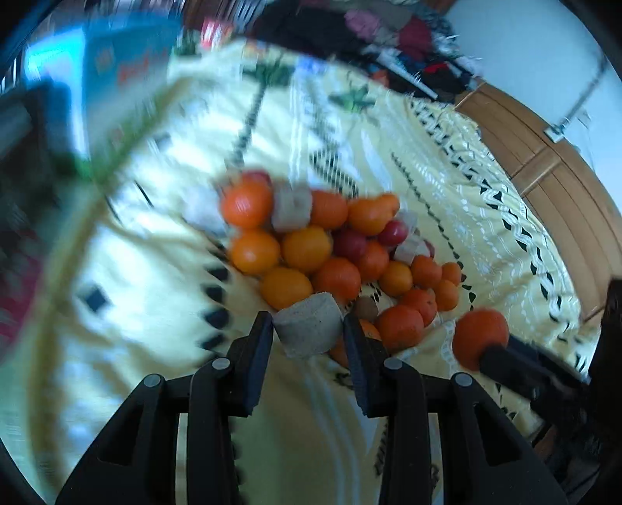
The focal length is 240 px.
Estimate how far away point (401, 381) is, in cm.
6.6
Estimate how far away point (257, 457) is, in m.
0.101
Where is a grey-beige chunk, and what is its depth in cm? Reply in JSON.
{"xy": [309, 328], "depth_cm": 10.8}
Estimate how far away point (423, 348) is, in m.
0.190
